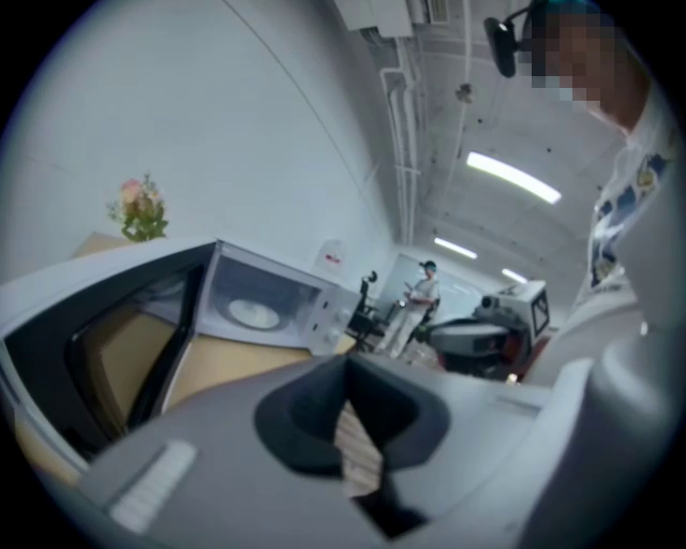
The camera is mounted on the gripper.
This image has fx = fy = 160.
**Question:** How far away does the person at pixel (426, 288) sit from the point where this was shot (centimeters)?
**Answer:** The depth is 196cm.

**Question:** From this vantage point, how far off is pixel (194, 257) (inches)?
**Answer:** It's roughly 7in from the lens.

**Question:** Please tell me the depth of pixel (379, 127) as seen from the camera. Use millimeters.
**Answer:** The depth is 1764mm.

